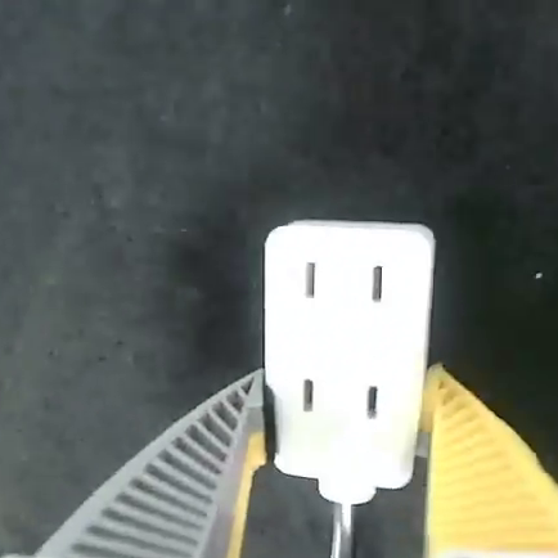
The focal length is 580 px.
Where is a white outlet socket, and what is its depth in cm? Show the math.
Position in the image: (351, 349)
Edges: (274, 417), (418, 421)
Size in pixels = √((418 - 274)² + (421 - 417)²) = 144 px
True size ≈ 2.7 cm
Depth = focal length · true size / size in pixels = 580 · 2.7 / 144 = 10.9 cm
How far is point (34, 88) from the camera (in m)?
0.140
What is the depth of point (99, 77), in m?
0.134
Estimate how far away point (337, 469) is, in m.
0.111
